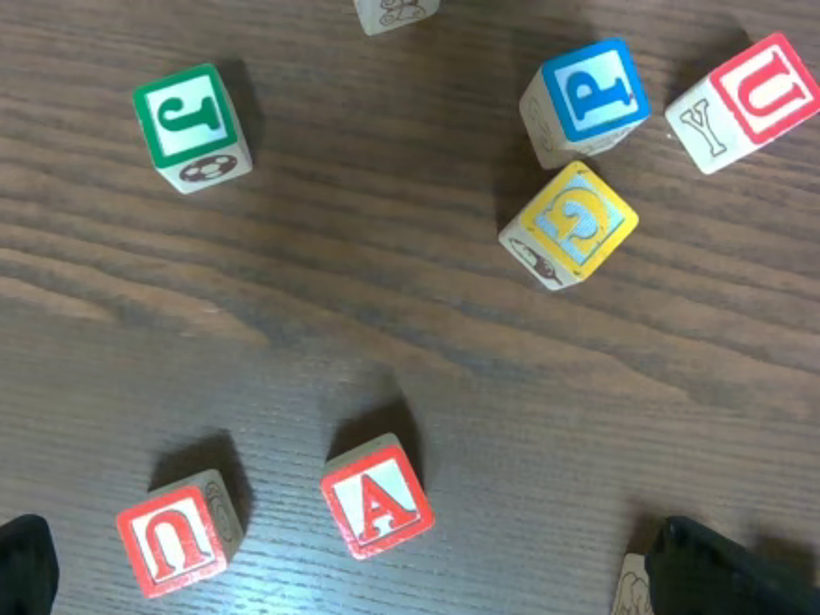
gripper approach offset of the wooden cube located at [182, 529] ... 8 cm.
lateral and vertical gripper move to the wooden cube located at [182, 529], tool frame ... 5 cm to the left, 7 cm down.
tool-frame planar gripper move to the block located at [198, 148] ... 5 cm to the left, 4 cm up.
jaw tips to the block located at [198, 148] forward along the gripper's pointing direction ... 14 cm.
